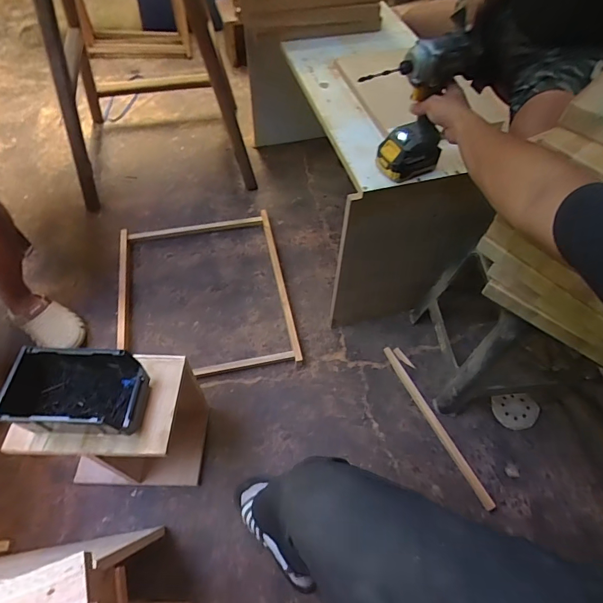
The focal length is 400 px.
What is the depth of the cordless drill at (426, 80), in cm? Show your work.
Endpoints: (418, 40), (418, 176)
Real span ≈ 24.5 cm
Span in the image = 176 - 40 = 136 px
Distance from the camera = focal length · real span / span in the image = 400 · 24.5 / 136 = 72.1 cm
